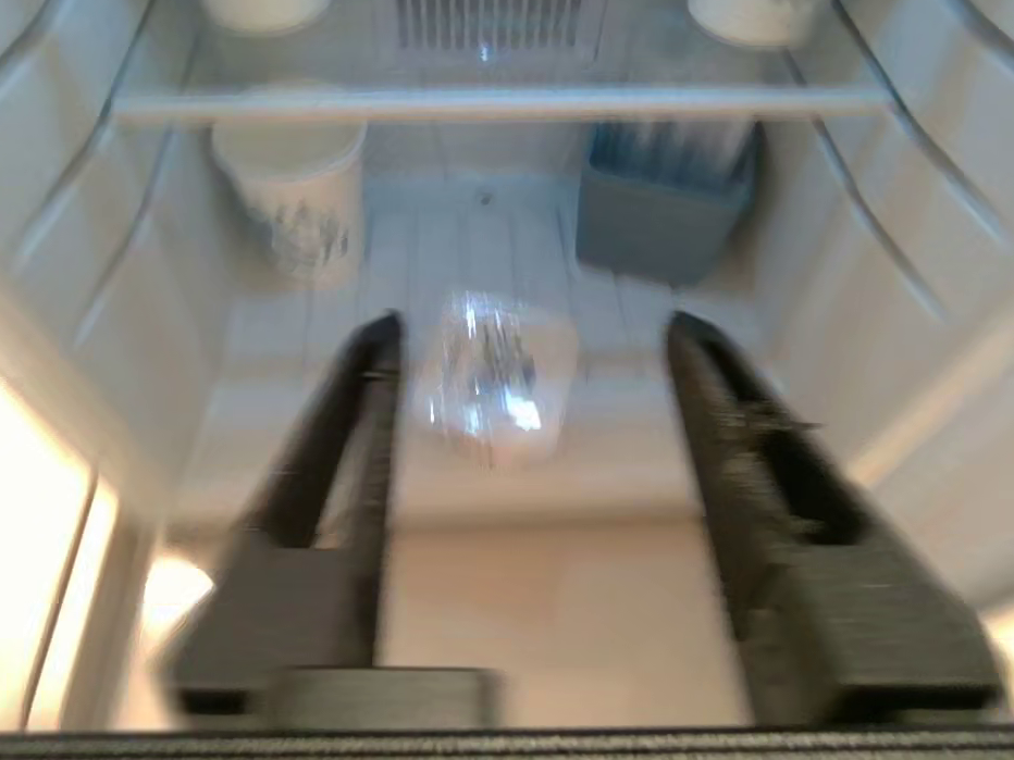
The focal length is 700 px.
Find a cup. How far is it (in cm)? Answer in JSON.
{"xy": [492, 375], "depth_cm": 30.4}
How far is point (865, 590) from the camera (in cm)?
7.6
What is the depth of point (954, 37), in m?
0.23
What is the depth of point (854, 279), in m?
0.30
